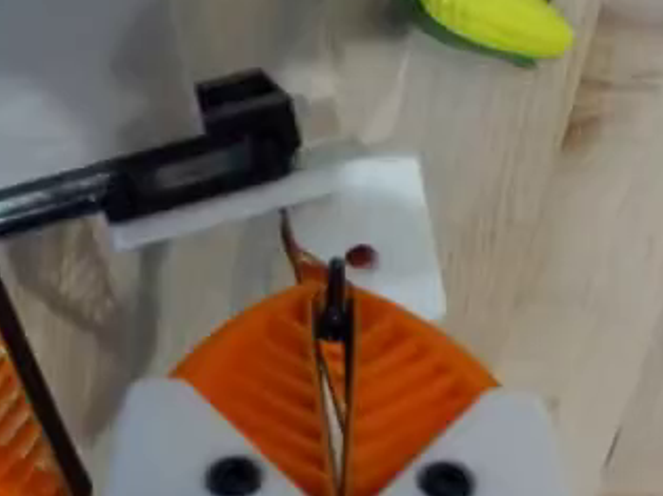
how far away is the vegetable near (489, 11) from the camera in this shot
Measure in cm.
35.2
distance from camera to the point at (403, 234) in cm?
22.2
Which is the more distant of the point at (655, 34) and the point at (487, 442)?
point at (655, 34)
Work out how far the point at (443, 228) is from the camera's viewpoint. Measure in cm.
41.2
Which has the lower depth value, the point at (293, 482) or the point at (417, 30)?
point at (293, 482)
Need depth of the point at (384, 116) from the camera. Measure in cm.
38.9
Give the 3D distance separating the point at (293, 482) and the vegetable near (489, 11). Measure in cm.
26.4
